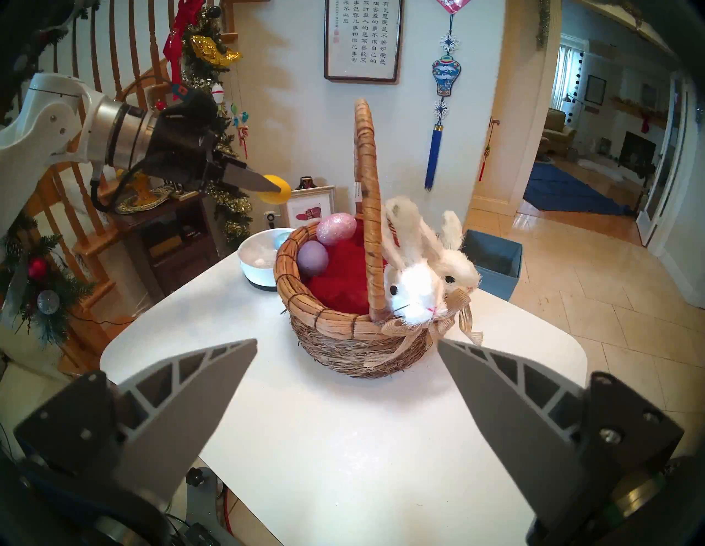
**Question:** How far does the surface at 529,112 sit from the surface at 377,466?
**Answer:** Approx. 2810 mm

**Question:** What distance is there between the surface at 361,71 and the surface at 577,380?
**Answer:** Approx. 1435 mm

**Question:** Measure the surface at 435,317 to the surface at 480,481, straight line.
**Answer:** Approx. 181 mm

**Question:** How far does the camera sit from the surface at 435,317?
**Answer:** Approx. 229 mm

